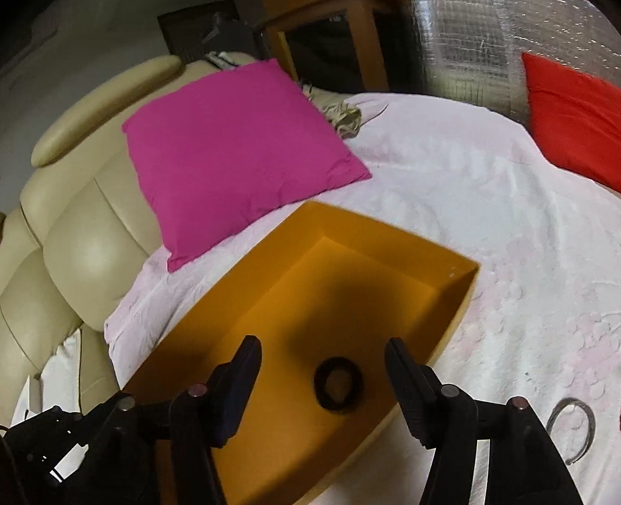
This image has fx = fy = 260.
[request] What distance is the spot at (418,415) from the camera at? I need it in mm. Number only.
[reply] 65
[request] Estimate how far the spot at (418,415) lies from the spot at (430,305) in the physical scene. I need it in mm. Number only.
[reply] 167
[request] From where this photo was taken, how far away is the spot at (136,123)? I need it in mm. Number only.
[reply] 374
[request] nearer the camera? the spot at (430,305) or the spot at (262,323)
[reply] spot at (430,305)
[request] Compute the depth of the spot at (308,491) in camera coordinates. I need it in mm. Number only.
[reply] 97
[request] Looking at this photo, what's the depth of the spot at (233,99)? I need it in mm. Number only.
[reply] 390
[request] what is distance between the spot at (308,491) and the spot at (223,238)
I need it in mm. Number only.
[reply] 365
